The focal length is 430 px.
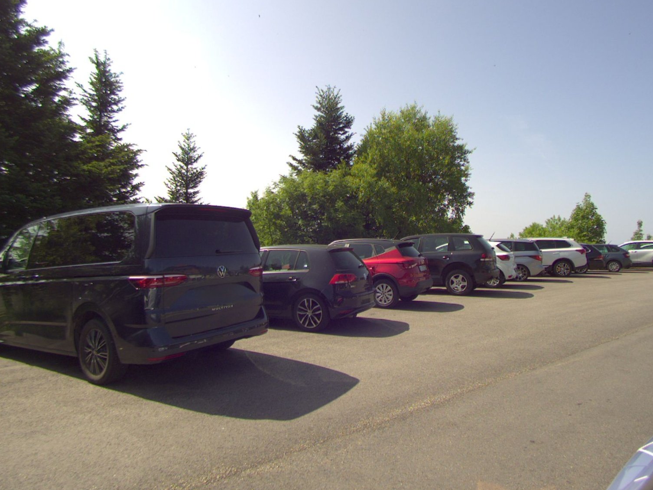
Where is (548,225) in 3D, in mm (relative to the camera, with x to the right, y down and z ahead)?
(17376, -1504, 34511)

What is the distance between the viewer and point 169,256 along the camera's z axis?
4.31 m

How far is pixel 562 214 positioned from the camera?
33.6 meters

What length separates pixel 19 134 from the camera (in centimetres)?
934

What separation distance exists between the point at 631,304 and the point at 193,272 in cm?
1024

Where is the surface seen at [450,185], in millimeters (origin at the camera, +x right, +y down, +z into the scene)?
(6550, -3006, 22990)

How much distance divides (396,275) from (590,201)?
97.8 feet

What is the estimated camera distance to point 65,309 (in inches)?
191

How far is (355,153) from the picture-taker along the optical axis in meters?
21.8

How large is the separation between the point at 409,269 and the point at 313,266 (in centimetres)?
311

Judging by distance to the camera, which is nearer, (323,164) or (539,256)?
(539,256)

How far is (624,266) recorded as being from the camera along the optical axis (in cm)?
2259

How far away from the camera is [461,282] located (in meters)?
12.1

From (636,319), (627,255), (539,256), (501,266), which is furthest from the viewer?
(627,255)

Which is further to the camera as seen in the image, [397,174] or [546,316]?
[397,174]

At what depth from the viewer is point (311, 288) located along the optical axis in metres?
7.12

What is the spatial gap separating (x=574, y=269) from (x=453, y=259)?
9.47 metres

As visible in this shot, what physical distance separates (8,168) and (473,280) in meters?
11.3

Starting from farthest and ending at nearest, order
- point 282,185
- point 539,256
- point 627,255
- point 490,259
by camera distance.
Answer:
point 627,255 > point 282,185 > point 539,256 > point 490,259

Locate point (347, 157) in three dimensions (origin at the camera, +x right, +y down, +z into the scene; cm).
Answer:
(107, -443, 2255)

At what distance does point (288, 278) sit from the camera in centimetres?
726

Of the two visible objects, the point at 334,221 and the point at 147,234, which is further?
the point at 334,221

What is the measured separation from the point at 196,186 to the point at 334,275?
15906 mm
